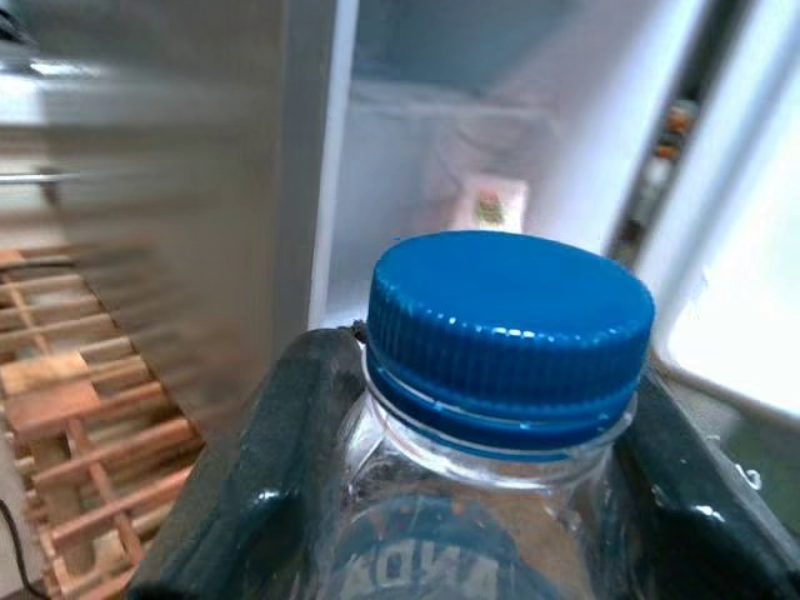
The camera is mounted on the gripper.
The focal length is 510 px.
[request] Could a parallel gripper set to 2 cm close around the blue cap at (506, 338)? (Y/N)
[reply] N
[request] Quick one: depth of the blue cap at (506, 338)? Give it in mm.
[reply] 55 mm from the camera.
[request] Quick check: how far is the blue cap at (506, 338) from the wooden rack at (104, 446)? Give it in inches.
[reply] Straight line: 14.6 in.
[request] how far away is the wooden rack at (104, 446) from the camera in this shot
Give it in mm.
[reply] The wooden rack at (104, 446) sits about 343 mm away.
